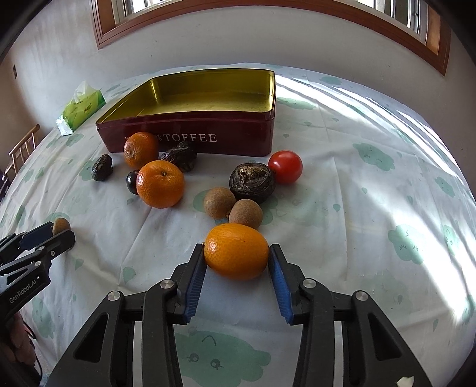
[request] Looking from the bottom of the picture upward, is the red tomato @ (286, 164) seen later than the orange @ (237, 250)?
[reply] yes
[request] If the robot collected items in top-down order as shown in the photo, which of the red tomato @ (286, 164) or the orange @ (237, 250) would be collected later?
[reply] the orange
